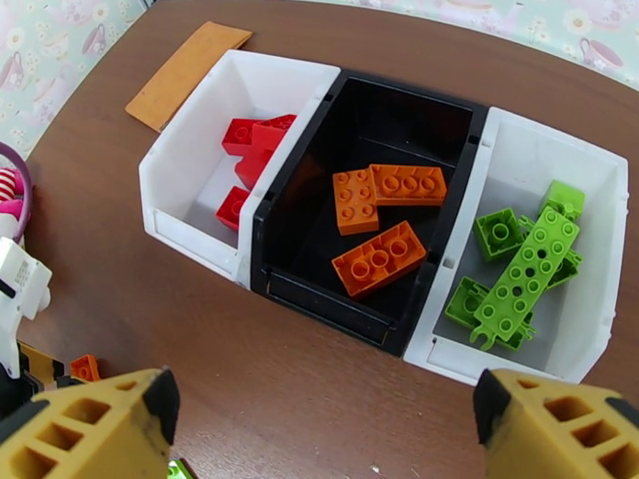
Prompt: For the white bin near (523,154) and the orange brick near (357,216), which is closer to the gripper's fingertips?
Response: The orange brick.

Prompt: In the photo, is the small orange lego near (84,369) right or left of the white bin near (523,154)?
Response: Left.

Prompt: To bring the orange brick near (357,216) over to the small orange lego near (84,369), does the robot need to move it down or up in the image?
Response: Down.

